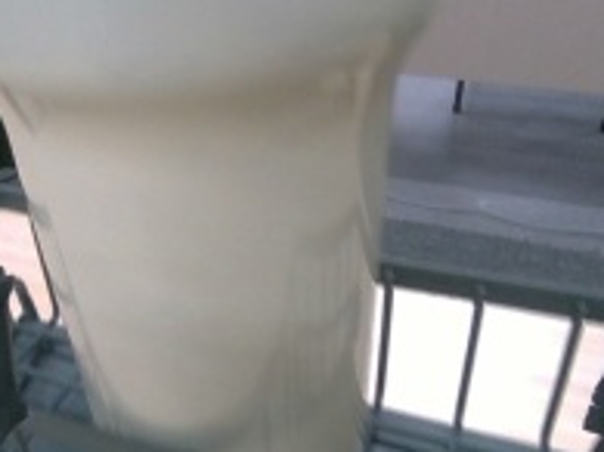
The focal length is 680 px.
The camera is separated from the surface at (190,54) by 3.8 inches.
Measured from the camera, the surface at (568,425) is 11.4 inches away.
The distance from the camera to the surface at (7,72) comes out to 4.0 inches.
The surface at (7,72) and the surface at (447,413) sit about 10.0 inches from each other.
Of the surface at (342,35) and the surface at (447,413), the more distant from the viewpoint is the surface at (447,413).
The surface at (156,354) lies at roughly 5.4 inches from the camera.
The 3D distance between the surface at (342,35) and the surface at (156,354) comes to 2.9 inches.
